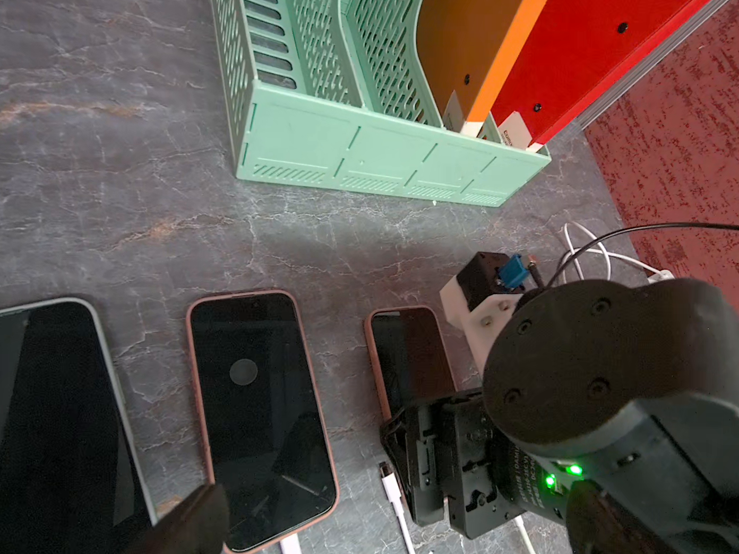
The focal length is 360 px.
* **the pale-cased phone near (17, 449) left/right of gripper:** left
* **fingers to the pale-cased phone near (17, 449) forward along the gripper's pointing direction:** 2.4 inches
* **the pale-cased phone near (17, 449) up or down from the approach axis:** down
